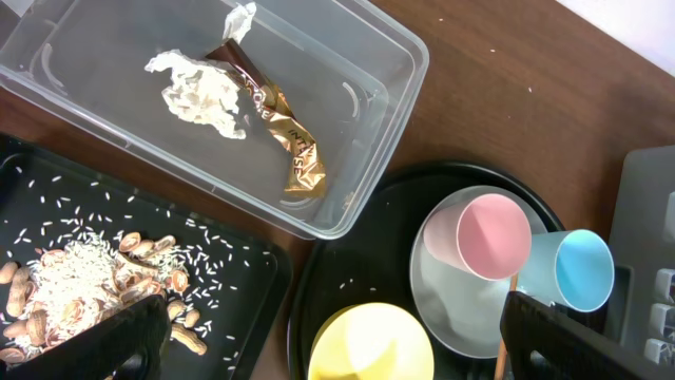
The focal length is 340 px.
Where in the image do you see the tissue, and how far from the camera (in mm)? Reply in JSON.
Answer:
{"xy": [200, 95], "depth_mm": 299}

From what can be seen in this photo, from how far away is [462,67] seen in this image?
425 mm

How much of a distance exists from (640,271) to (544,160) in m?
0.170

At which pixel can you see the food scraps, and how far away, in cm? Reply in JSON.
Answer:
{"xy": [73, 285], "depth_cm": 28.7}

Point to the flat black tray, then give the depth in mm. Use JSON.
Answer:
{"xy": [243, 306], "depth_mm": 326}

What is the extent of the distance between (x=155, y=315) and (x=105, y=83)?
1.016 ft

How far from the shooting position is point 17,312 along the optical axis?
0.276m

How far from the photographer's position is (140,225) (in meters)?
0.309

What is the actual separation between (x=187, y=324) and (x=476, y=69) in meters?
0.433

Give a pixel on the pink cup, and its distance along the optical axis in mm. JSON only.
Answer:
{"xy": [490, 234], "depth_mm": 325}

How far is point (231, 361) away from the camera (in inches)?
12.56

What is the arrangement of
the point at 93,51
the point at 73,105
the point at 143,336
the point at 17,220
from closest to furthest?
1. the point at 143,336
2. the point at 73,105
3. the point at 17,220
4. the point at 93,51

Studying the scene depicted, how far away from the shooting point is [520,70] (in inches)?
17.70

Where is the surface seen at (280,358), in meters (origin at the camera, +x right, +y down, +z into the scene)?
(-0.056, 0.163, 0.332)

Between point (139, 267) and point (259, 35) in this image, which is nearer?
point (139, 267)

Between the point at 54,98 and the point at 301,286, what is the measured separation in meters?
0.256

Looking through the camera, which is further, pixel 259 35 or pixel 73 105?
pixel 259 35

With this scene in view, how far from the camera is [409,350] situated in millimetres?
339

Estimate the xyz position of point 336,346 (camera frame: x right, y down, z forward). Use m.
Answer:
(-0.001, 0.155, 0.340)

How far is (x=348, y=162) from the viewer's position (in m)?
0.367

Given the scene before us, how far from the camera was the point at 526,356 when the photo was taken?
0.277 feet

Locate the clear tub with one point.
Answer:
(390, 106)
